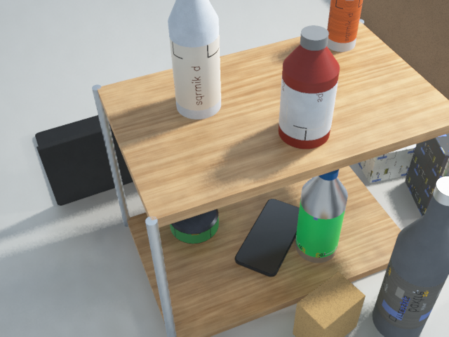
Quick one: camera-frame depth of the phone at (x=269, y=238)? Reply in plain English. Maybe 36.9 inches.
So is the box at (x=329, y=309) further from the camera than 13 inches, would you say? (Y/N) Y
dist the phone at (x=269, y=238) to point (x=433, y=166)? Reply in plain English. roughly 11.7 inches
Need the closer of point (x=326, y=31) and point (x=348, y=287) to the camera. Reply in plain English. Point (x=326, y=31), by the look of it.
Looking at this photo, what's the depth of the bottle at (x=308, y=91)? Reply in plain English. I'd estimate 24.5 inches.
